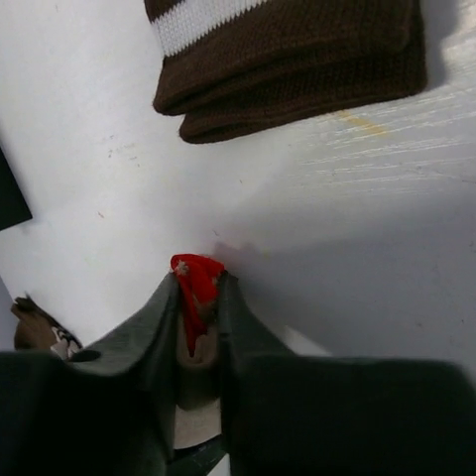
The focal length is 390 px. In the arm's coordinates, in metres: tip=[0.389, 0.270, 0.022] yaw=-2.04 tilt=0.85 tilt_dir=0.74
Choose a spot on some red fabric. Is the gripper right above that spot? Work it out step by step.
Red fabric: at (195, 272)
Where the gripper would land: (222, 271)
Offset right in the image ≈ 0.001 m
Offset up in the image ≈ 0.009 m
Image right, in the arm's axes = (cos(yaw), sin(yaw)) = (cos(-2.04), sin(-2.04)) = (-0.452, -0.892)
Image up, in the arm's axes = (-sin(yaw), cos(yaw)) = (0.892, -0.452)
Move = offset right * image right + offset up * image up = 0.001 * (-0.452, -0.892) + 0.009 * (0.892, -0.452) = (0.008, -0.005) m
Target = tip + move = (0.389, 0.270) + (0.008, -0.005) = (0.397, 0.265) m
Length of the move = sqrt(0.008^2 + (-0.005)^2) = 0.009 m
Lined up (within 0.02 m)? 0.009 < 0.02, so yes
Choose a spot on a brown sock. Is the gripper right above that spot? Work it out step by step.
Brown sock: at (293, 59)
Where the gripper would land: (222, 271)
Offset right in the image ≈ 0.031 m
Offset up in the image ≈ 0.084 m
Image right, in the arm's axes = (cos(yaw), sin(yaw)) = (cos(-2.04), sin(-2.04)) = (-0.452, -0.892)
Image up, in the arm's axes = (-sin(yaw), cos(yaw)) = (0.892, -0.452)
Move = offset right * image right + offset up * image up = 0.031 * (-0.452, -0.892) + 0.084 * (0.892, -0.452) = (0.061, -0.066) m
Target = tip + move = (0.389, 0.270) + (0.061, -0.066) = (0.450, 0.204) m
Length of the move = sqrt(0.061^2 + (-0.066)^2) = 0.090 m
Lined up (within 0.02 m)? 0.090 >= 0.02, so no
